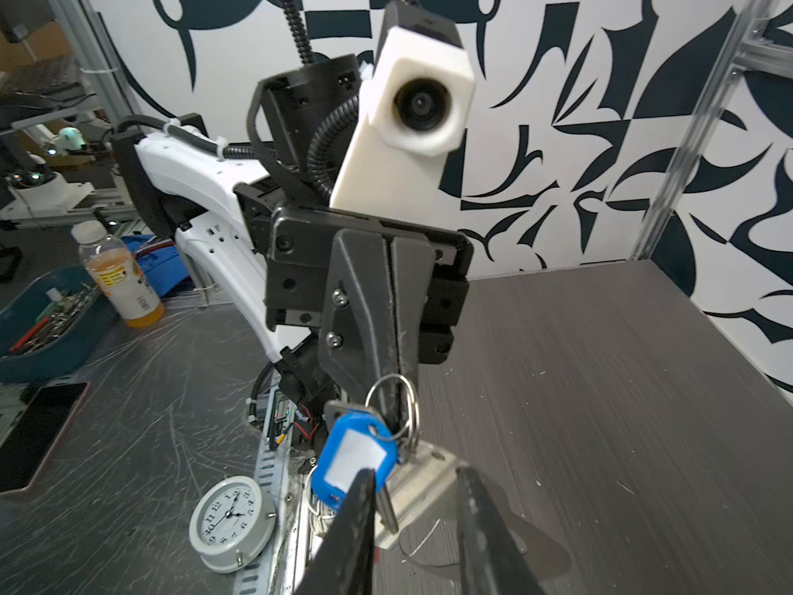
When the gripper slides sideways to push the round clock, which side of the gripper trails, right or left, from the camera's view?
Right.

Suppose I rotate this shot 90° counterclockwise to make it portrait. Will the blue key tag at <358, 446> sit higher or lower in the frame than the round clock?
Higher.

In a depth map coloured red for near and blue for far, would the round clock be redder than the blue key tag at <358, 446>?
No.

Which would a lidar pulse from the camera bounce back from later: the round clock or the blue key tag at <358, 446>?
The round clock.

